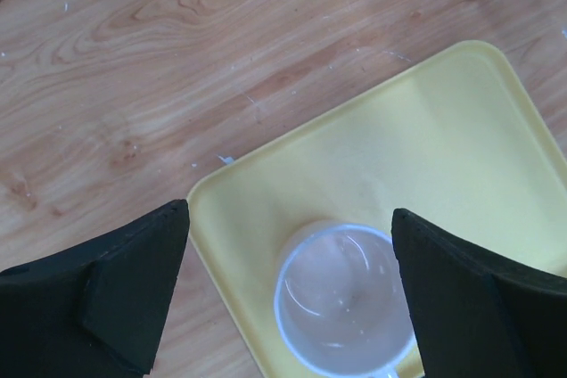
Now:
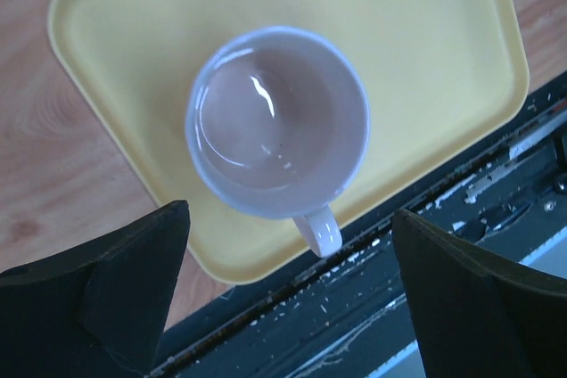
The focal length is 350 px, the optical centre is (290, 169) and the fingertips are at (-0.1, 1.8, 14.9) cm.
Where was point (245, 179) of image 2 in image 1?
[314, 330]
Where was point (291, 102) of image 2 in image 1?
[366, 266]
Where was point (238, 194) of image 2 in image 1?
[304, 346]
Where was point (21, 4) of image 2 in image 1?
[169, 196]
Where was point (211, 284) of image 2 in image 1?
out of view
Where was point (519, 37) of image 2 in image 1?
out of view
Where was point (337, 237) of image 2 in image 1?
out of view
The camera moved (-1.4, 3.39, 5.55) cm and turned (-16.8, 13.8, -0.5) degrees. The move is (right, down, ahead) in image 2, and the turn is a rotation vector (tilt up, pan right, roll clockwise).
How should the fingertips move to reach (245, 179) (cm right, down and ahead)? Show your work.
In image 1: (314, 330)
Lens distortion: small
With the camera's turn undone = (314, 330) rotated by (16.8, -13.8, 0.5) degrees = (229, 218)
Parallax in y = 218 - 179 = 39 px
Pixels from centre = 218 - 169 = 49 px
Depth = (focal length * move down - pixels from centre * move ahead) / parallax = (350 * 3.39 - 49 * 5.55) / 39 = (1186.5 - 271.95) / 39 = 914.55 / 39 = 23.4 cm
Right of the camera = (x - centre x) * depth / focal length = (245 - 290) * 23.4 / 350 = -3.0 cm
Down from the camera = (y - centre y) * depth / focal length = (179 - 169) * 23.4 / 350 = 0.7 cm
From the fingertips = (right, down, depth) - fingertips = (-3.0, 0.7, 23.4) - (-0.1, 1.8, 14.9) = (-2.9, -1.1, 8.5) cm
Is that point where the fingertips would close? no
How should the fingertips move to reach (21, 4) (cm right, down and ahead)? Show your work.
In image 1: (169, 196)
Lens distortion: small
With the camera's turn undone = (169, 196) rotated by (16.8, -13.8, 0.5) degrees = (59, 87)
Parallax in y = 87 - 4 = 83 px
Pixels from centre = 87 - 169 = -82 px
Depth = (focal length * move down - pixels from centre * move ahead) / parallax = (350 * 3.39 - (-82) * 5.55) / 83 = (1186.5 - (-455.1)) / 83 = 1641.6 / 83 = 19.8 cm
Right of the camera ~ -15.5 cm
Down from the camera ~ -9.4 cm
From the fingertips = (right, down, depth) - fingertips = (-15.5, -9.4, 19.8) - (-0.1, 1.8, 14.9) = (-15.4, -11.2, 4.9) cm
Is that point where the fingertips would close? no
